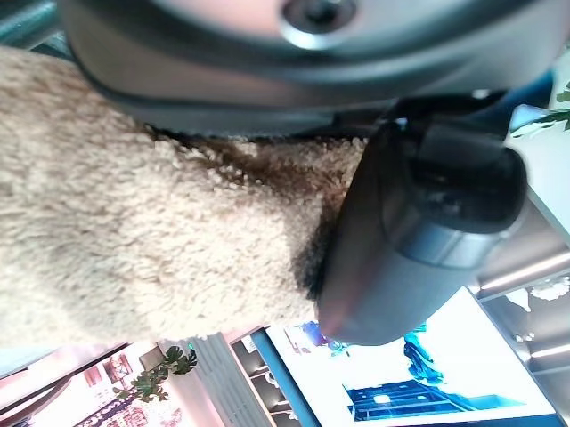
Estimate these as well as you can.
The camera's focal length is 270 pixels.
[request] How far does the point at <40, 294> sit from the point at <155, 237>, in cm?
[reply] Between the point at <155, 237> and the point at <40, 294>, the distance is 3.3 cm.
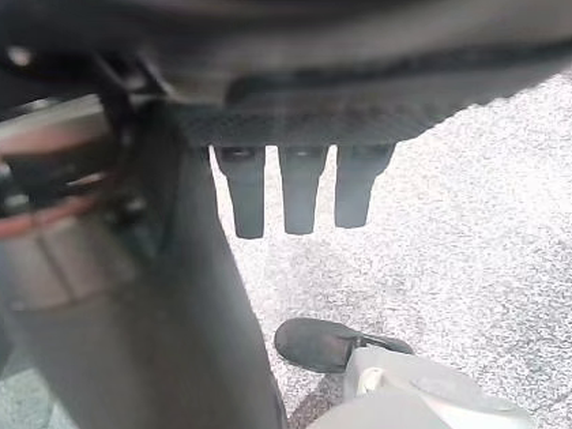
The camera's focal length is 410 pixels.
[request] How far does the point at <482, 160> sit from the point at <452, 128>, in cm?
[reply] Between the point at <452, 128> and the point at <482, 160>, the distance is 6.0 cm.
